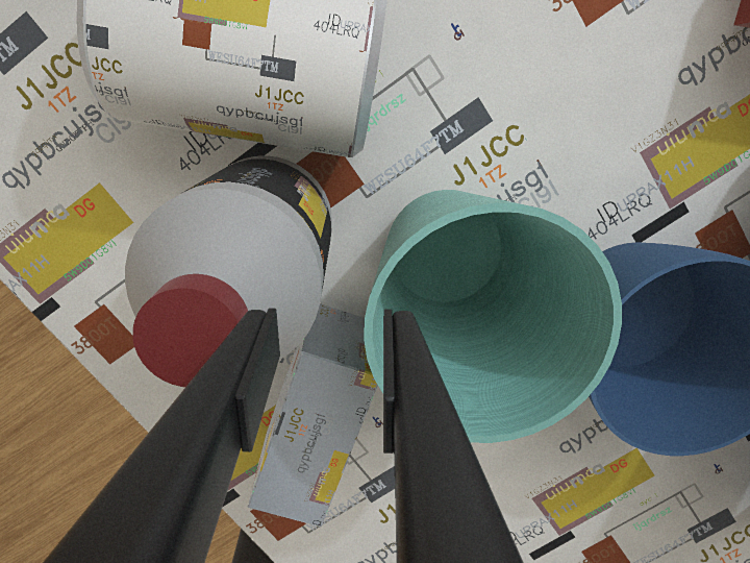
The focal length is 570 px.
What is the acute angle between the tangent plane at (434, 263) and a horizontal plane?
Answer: About 0°
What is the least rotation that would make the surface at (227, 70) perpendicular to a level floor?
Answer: About 73°
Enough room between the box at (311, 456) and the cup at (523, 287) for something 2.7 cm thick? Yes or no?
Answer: No
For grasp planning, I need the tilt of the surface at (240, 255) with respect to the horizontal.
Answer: About 55°
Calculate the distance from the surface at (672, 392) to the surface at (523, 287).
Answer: About 11.1 cm
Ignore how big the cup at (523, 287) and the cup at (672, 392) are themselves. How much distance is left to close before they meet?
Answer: About 2.1 cm
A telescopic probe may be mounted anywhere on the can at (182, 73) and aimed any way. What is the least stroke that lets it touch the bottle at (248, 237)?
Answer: About 1.0 cm
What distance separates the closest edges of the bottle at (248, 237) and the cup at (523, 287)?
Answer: About 1.7 cm
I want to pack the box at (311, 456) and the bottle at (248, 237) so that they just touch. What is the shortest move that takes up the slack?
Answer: About 1.5 cm
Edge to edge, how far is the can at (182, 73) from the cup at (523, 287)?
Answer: About 3.5 cm
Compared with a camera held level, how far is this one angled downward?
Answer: About 72°
